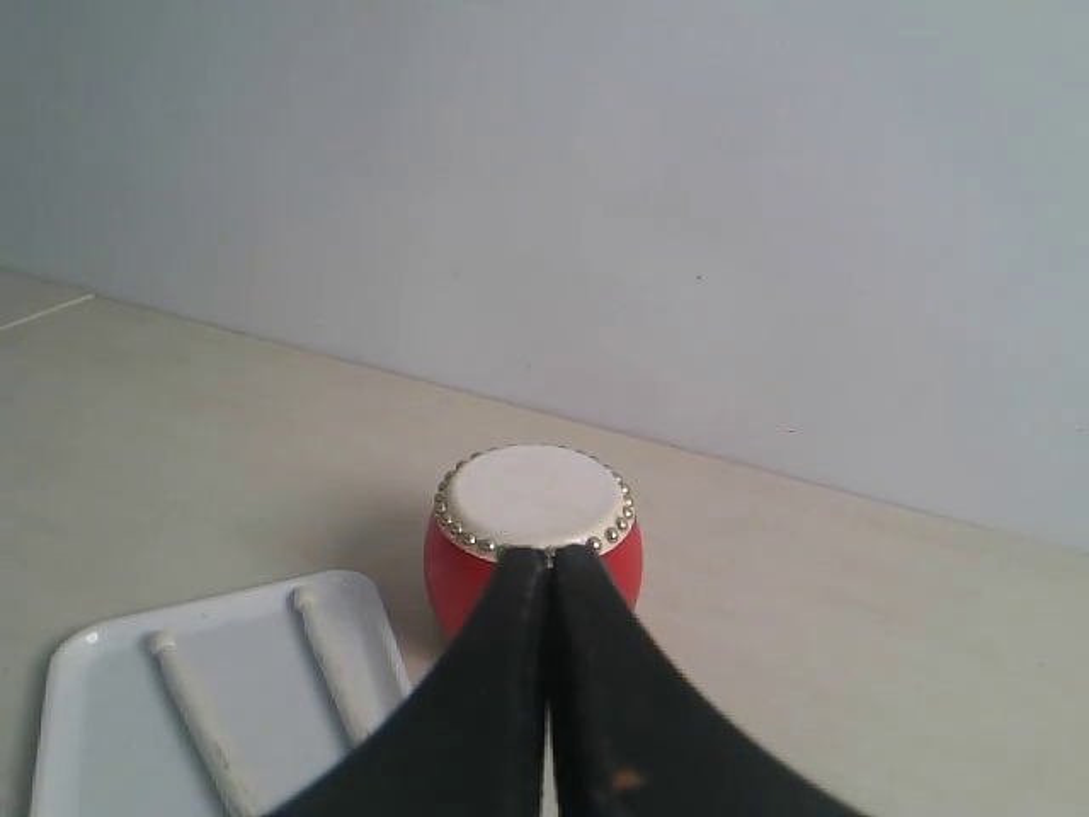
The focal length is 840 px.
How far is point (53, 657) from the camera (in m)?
0.485
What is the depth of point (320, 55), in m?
0.770
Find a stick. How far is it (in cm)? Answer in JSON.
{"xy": [198, 719], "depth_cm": 46.9}
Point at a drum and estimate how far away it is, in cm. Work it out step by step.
Location: (547, 497)
Edge pixels: (425, 550), (635, 514)
Size in the image = √((635 − 425)² + (550 − 514)²) = 213 px
Actual size ≈ 13.0 cm
Distance from the camera = focal length × actual size ÷ size in the image = 840 × 13.0 ÷ 213 = 51.3 cm
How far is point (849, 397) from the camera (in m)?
0.683
